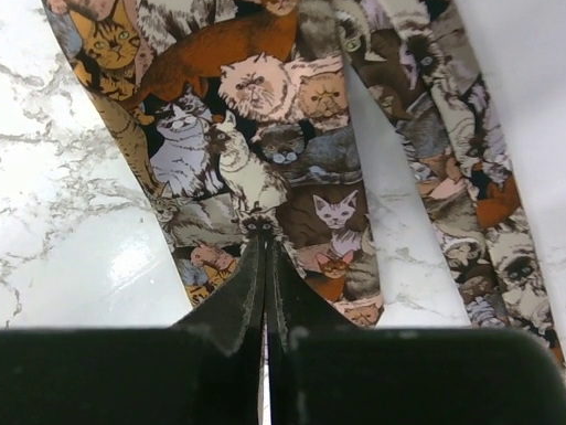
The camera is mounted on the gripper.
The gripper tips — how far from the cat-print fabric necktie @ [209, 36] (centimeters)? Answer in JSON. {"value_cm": 7.3}
